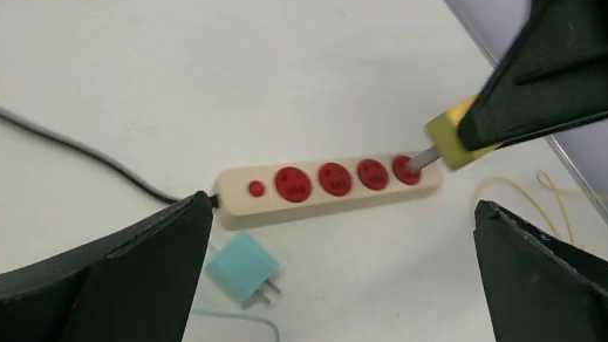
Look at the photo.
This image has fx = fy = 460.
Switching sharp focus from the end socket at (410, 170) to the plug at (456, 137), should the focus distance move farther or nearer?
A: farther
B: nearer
B
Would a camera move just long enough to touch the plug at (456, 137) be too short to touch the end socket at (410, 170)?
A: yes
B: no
A
